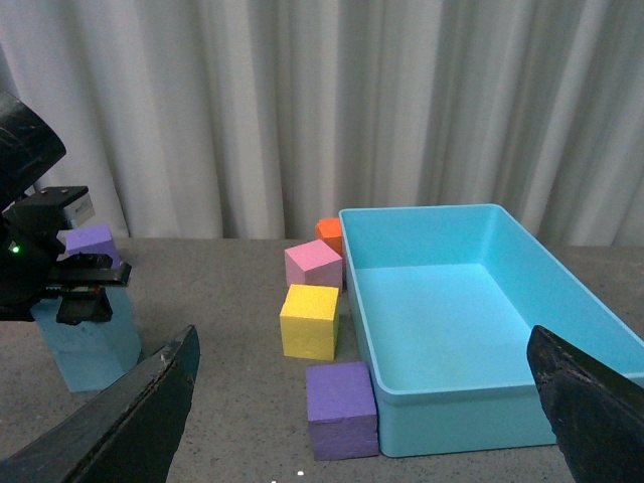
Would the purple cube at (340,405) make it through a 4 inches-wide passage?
yep

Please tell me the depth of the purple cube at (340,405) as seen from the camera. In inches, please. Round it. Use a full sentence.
Looking through the camera, the purple cube at (340,405) is about 13 inches away.

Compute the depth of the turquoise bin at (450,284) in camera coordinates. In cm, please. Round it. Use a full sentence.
The camera is separated from the turquoise bin at (450,284) by 59 centimeters.

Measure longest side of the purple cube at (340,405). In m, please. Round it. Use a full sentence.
The real-world length of the purple cube at (340,405) comes to approximately 0.08 meters.

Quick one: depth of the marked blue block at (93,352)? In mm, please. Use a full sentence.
The z-distance from the camera to the marked blue block at (93,352) is 399 millimeters.

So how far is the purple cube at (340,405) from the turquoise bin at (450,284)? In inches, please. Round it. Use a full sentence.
Measured point to point, the purple cube at (340,405) and the turquoise bin at (450,284) are 12 inches apart.

